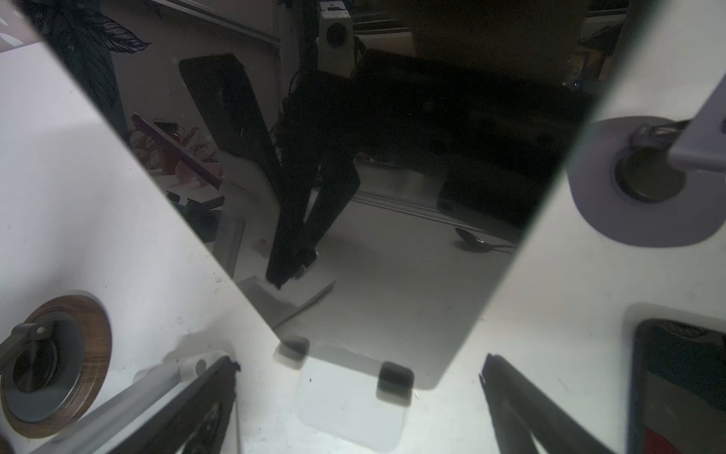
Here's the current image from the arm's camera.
(1) If you want to line up with the dark phone @ (x=664, y=341), is it a left or a right move? Tell me briefly.
Solution: Easy: right.
(2) In the direction the fingers point, how far is the dark phone @ (x=664, y=341) ahead of the jaws? Tell me briefly.
Solution: Still 1.2in.
